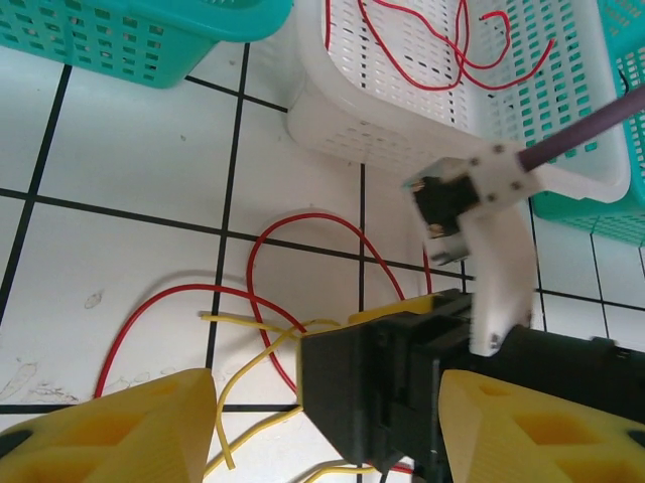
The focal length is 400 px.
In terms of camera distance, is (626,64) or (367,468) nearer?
(367,468)

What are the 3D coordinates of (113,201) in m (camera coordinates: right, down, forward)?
(-0.114, -0.023, 0.218)

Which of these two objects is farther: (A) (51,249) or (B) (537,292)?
(B) (537,292)

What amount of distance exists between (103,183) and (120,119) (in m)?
0.04

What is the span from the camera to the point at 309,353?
0.585 ft

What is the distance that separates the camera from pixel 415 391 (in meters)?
0.14

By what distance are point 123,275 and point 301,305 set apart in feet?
0.35

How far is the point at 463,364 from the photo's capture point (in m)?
0.14

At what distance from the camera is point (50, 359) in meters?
0.19

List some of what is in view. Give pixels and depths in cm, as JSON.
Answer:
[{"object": "white basket", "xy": [403, 132], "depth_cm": 19.1}, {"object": "teal basket", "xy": [132, 41], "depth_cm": 18.6}]

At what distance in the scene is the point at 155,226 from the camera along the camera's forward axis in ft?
0.74

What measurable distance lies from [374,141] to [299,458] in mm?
195

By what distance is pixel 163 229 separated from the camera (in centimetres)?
22.7

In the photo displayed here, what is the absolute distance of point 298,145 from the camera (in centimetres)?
28.2

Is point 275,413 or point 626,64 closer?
point 275,413

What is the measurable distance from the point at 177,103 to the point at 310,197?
0.10 meters

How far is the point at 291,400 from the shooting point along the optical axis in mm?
237

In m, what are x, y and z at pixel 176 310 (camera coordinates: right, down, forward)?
(-0.079, 0.037, 0.220)
